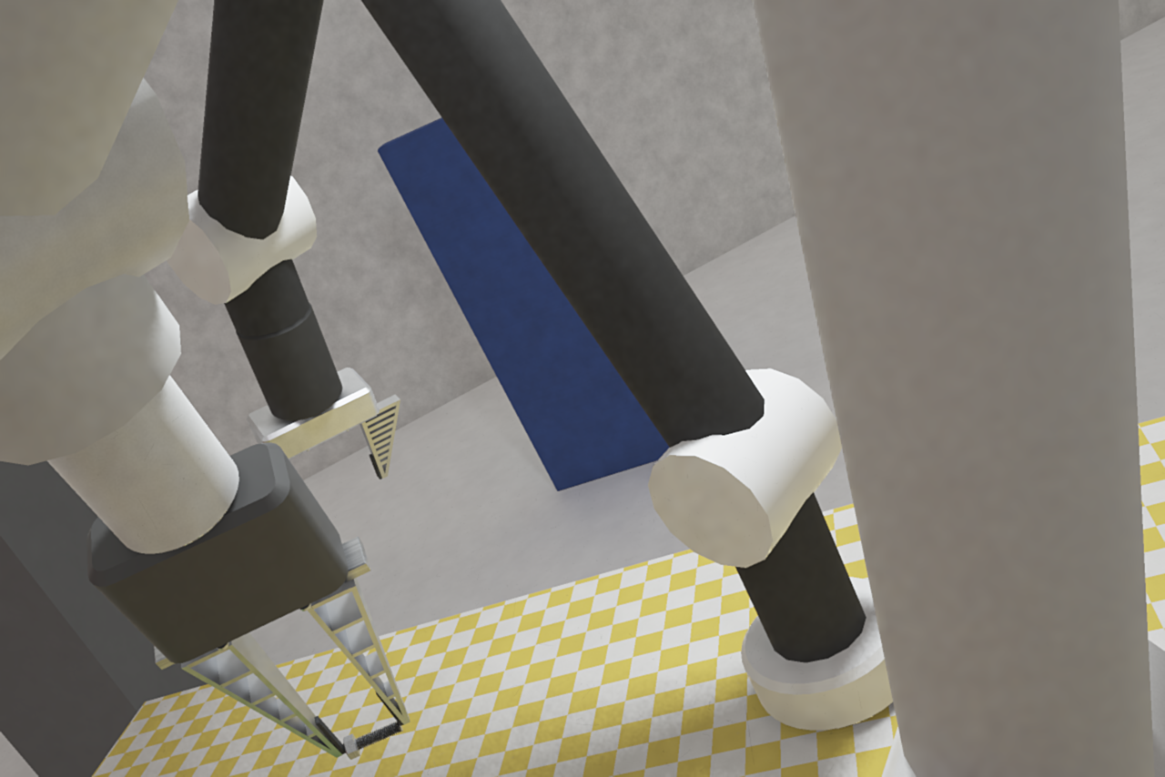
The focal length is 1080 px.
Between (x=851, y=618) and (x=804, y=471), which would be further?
(x=851, y=618)

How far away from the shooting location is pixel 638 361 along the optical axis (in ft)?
1.787

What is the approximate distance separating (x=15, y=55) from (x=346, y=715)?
0.676 m

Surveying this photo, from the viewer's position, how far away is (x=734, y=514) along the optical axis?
54.7 centimetres

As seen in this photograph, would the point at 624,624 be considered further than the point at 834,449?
Yes

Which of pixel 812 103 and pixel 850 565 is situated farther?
pixel 850 565

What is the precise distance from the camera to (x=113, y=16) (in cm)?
23.8

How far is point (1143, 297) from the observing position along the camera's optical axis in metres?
2.204

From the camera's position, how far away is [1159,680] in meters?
0.326

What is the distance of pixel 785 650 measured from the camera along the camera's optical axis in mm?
608

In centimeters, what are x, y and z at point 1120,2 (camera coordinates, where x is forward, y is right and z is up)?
(367.5, 183.0, 131.3)

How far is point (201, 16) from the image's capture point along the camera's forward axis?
2.975 metres

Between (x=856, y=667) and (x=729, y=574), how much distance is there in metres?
0.192

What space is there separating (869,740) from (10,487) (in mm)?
1874

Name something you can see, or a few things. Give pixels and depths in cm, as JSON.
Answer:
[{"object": "bolt", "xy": [368, 739], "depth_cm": 50.5}]

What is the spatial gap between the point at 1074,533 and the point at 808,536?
337 millimetres

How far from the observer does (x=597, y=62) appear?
10.772 ft

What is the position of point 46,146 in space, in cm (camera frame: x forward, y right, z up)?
(25.5, -12.7, 5.7)
